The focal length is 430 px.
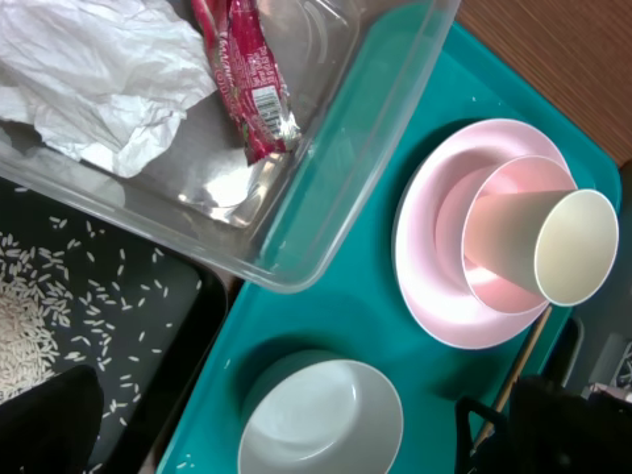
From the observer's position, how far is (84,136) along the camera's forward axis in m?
0.212

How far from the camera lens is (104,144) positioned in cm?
21.7

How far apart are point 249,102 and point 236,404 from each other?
0.209 m

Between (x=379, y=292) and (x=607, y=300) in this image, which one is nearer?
(x=379, y=292)

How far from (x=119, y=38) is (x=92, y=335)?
17.3 centimetres

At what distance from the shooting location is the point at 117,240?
0.259 m

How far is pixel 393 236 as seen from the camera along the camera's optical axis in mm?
318

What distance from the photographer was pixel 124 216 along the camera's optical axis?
177 millimetres

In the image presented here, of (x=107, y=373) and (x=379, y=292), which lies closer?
(x=107, y=373)

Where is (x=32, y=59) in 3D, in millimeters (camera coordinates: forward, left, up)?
(186, 126, 79)

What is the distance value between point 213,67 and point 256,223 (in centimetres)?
9.9

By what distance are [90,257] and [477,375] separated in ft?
1.101

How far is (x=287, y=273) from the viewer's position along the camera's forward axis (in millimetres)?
208

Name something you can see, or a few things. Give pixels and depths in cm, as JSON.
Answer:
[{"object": "napkin", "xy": [84, 66], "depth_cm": 19.6}, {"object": "red wrapper", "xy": [240, 79], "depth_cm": 25.2}]

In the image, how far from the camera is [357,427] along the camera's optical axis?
0.333 m

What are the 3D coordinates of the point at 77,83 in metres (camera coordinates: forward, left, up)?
(0.196, 0.112, 0.072)

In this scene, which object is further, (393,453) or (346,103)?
(393,453)

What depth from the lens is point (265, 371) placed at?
30.8 centimetres
